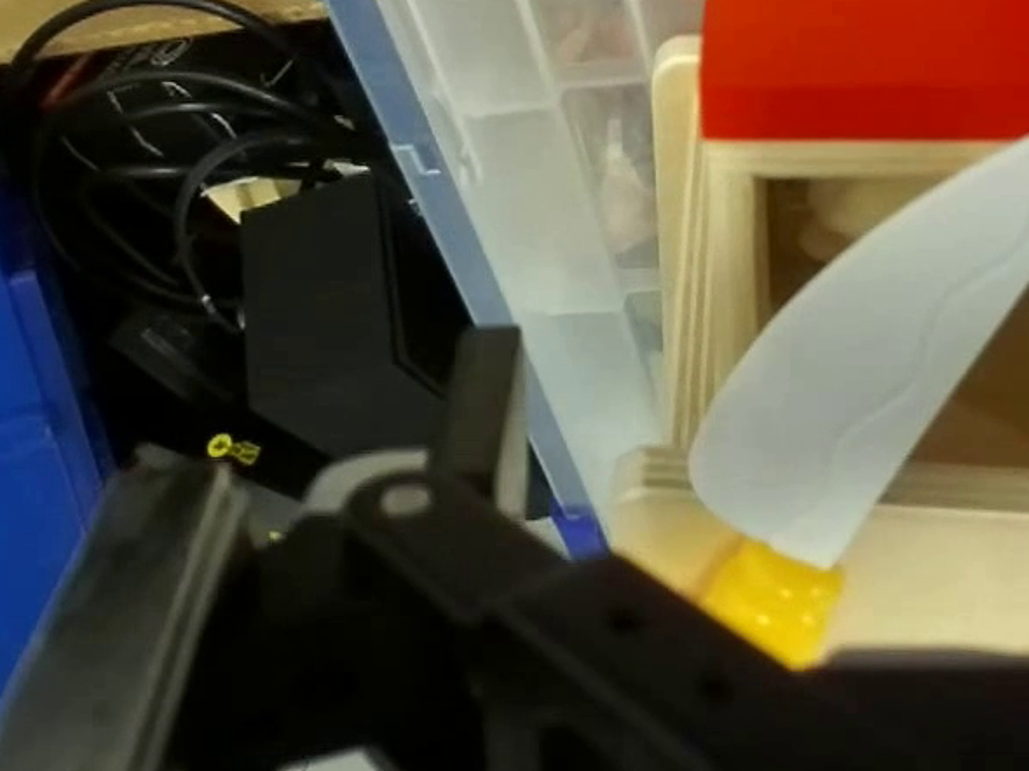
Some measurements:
If the gripper is at the image centre, which way, right or left, must it move in the image to get away from the white blade? left
Measuring sideways from the white blade, which edge of the frame, right or left, could a ruler reach only in the longest distance? left
